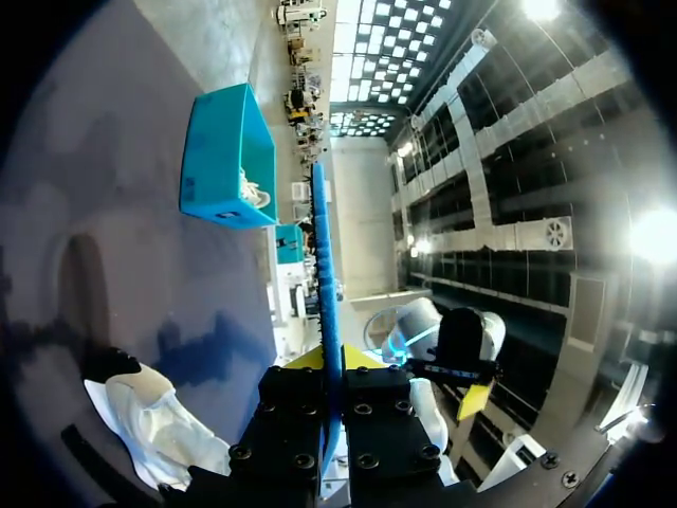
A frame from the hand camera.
[INFO] point (195, 243) or point (166, 385) in front: point (166, 385)
[INFO] larger camera distance point (336, 417) or point (470, 184): point (470, 184)
[INFO] sensor-to-point (371, 93) distance: 669 cm
